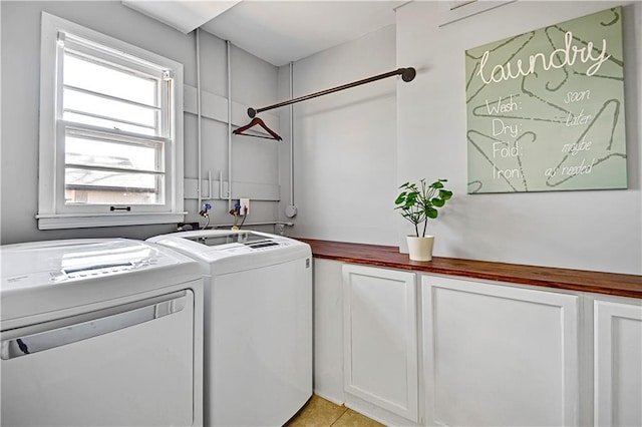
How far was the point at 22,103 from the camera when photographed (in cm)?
145

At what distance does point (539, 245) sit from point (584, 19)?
110 cm

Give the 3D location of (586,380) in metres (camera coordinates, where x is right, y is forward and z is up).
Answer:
(1.04, 1.18, -0.66)

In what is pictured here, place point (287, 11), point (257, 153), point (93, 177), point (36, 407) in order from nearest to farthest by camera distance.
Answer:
point (36, 407) → point (93, 177) → point (287, 11) → point (257, 153)

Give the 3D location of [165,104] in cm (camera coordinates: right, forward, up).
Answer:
(-105, 202, 73)

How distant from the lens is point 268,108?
8.08 feet

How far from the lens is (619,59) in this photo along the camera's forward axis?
134 cm

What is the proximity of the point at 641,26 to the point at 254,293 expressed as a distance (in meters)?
2.12

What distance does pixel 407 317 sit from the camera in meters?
1.59

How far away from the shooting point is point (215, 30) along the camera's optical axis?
2.27 metres

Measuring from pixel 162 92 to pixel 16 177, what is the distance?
95 centimetres

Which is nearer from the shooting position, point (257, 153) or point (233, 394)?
point (233, 394)

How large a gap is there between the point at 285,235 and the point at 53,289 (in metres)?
2.07

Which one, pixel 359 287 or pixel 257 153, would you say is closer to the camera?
pixel 359 287

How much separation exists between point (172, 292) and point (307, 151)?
186 cm

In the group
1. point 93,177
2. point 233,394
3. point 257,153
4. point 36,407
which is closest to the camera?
point 36,407

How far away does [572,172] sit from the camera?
1.45m

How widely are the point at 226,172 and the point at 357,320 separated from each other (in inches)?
59.4

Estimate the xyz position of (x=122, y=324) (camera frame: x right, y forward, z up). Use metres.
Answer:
(-0.67, 1.01, -0.37)

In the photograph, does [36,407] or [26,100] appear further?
[26,100]

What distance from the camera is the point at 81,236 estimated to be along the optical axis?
1649mm

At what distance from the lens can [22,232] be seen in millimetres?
1456

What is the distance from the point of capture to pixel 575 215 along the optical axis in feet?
4.78
